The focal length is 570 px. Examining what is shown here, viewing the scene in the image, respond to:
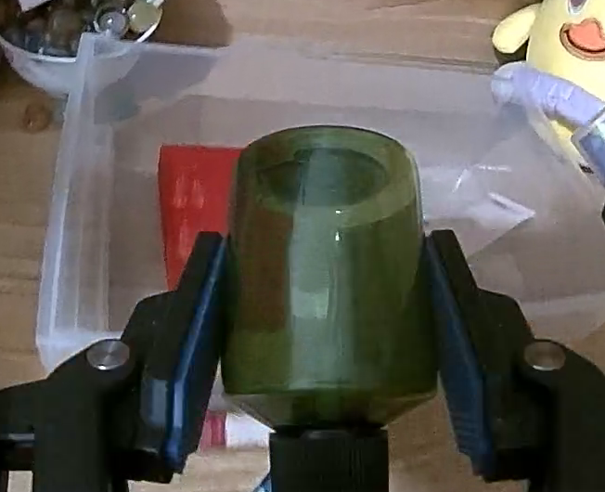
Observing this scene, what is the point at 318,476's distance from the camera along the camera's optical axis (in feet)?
0.302

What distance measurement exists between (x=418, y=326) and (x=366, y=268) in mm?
14

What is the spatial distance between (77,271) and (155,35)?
9.45 inches

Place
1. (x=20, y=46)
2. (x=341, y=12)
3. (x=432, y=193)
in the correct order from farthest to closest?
(x=341, y=12), (x=432, y=193), (x=20, y=46)

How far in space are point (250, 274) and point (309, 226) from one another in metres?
0.014

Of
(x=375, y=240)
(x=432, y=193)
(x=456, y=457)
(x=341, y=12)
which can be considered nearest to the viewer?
(x=375, y=240)

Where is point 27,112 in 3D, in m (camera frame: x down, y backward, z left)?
(-0.073, -0.312, 0.168)

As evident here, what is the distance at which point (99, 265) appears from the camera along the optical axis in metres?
0.264

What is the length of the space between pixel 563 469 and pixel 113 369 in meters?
0.063

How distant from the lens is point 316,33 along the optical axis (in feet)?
1.360

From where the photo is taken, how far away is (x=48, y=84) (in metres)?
0.295

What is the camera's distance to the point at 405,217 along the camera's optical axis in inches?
4.29

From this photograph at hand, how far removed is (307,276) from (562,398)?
0.047 m

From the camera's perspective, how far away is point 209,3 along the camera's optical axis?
0.376m

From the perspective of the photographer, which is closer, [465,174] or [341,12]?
[465,174]

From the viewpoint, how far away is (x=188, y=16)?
380 millimetres

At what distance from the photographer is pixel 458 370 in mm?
88

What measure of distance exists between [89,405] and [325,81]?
25.2 centimetres

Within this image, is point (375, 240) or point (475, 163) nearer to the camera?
point (375, 240)

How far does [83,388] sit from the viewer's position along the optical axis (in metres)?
0.077

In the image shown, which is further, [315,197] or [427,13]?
[427,13]

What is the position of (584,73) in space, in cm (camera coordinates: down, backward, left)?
(-10.9, -34.0, -19.2)

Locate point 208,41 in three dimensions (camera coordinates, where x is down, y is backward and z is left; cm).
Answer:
(-14.9, -39.8, 7.1)
